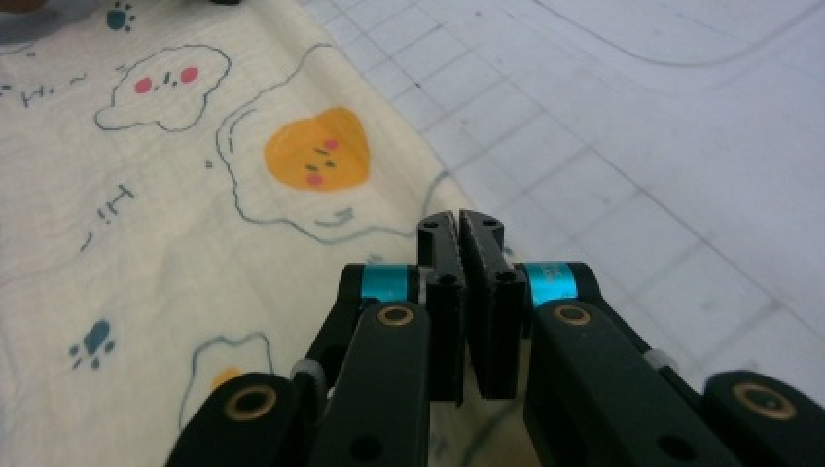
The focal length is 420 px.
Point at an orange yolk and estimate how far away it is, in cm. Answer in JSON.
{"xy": [318, 148], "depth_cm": 14.4}
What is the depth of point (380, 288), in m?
0.081
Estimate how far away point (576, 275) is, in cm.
7.9
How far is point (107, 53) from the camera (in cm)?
20.4
